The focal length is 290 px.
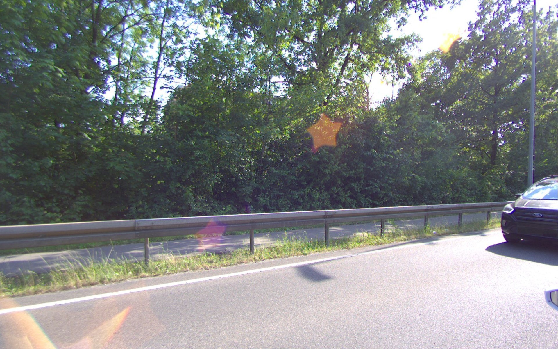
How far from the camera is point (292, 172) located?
11191 millimetres

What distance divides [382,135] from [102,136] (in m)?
10.8

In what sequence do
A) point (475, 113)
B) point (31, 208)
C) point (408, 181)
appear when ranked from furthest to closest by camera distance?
1. point (475, 113)
2. point (408, 181)
3. point (31, 208)

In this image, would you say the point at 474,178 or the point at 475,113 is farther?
the point at 475,113

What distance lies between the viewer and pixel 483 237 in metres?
7.65

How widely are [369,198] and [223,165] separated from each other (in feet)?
21.4

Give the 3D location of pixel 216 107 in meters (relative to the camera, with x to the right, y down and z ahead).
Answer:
(-2.35, -2.42, 10.39)

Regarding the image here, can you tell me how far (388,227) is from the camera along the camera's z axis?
29.5 feet

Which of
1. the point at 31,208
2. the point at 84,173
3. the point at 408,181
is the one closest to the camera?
the point at 31,208

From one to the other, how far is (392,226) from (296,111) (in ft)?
15.2

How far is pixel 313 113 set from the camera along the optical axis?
444 inches

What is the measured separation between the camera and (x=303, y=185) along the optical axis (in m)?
11.5

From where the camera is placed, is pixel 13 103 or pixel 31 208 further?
pixel 13 103

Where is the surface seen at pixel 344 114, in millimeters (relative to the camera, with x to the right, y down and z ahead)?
(2475, -2361, 11242)

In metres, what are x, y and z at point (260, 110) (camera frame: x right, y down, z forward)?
(-0.80, -2.40, 10.85)

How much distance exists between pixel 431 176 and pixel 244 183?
13526mm

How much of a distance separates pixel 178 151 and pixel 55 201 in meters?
3.34

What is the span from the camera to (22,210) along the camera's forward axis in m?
6.54

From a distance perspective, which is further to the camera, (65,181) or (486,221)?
(486,221)

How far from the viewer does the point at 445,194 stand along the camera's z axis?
15500mm

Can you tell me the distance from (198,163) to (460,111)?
19306 millimetres

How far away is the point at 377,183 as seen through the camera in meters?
12.4

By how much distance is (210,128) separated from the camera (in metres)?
9.20
